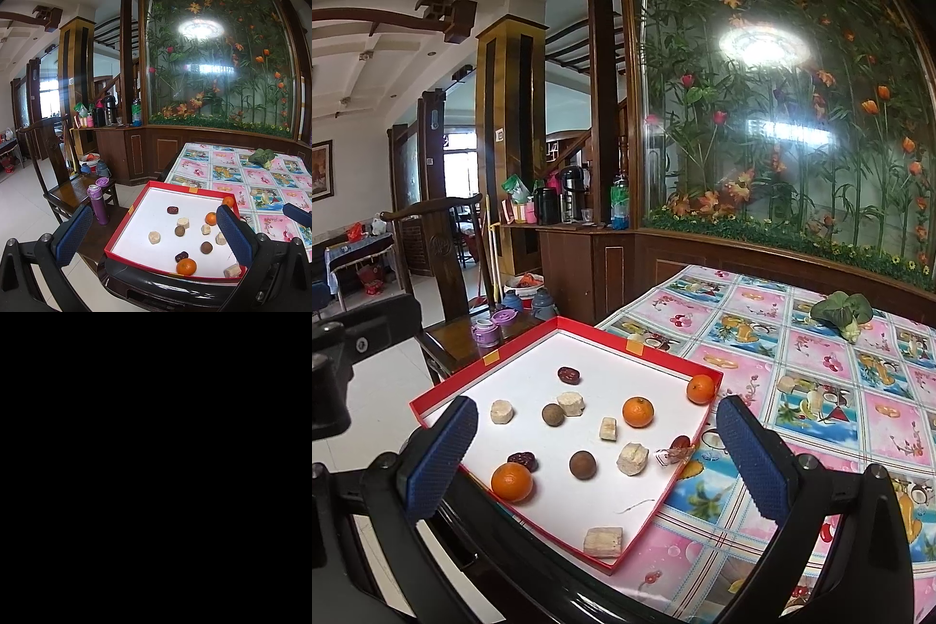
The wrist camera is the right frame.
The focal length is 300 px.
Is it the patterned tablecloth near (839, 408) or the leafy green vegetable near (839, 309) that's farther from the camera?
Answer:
the leafy green vegetable
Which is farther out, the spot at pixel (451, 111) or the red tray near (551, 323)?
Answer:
the spot at pixel (451, 111)
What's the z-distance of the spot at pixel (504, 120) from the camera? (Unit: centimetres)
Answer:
~166.0 centimeters
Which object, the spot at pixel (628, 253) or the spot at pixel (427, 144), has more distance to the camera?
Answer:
the spot at pixel (427, 144)
